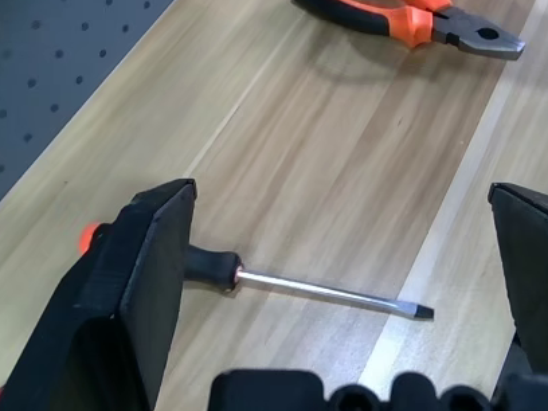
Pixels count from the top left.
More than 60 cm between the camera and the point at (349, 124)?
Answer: No
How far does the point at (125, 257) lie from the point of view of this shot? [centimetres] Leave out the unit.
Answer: 9.0
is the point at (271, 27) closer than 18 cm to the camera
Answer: No
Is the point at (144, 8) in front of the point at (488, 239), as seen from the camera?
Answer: No
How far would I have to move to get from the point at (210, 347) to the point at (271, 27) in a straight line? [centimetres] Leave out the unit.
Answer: 21.1
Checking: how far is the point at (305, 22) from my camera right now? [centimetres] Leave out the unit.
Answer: 34.5
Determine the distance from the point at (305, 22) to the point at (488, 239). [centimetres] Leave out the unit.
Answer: 18.8
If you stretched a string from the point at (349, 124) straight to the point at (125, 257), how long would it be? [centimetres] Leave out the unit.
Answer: 22.8
